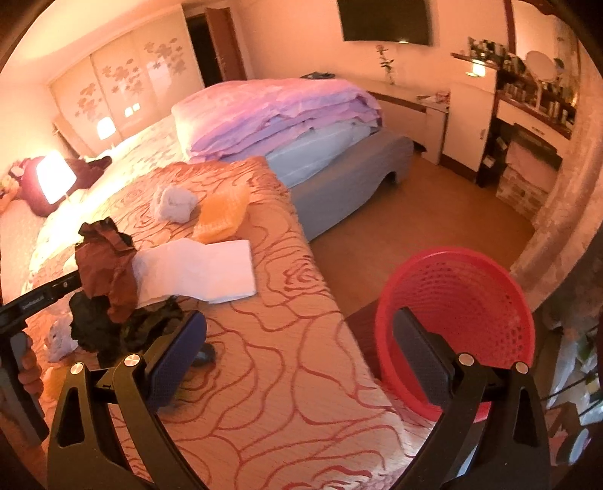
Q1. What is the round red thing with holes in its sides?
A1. It is a plastic laundry basket.

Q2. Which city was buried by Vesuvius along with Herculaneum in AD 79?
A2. Pompeii was buried by the eruption.

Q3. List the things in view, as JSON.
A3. ["bed", "folded bedding", "clothes", "basket", "lamp", "television", "wardrobe", "dressing table", "mirror", "curtain", "gripper"]

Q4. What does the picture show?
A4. A bedroom seen from above a gripper, with small piles of cloth on a patterned bedspread and a basket beside it.

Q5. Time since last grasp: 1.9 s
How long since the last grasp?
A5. 1.9 seconds

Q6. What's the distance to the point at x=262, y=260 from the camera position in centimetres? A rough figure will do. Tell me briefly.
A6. Roughly 22 cm.

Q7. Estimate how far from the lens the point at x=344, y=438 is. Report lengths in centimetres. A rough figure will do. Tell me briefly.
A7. About 11 cm from the camera.

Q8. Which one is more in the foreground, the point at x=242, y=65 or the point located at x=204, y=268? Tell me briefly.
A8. The nearer one is the point located at x=204, y=268.

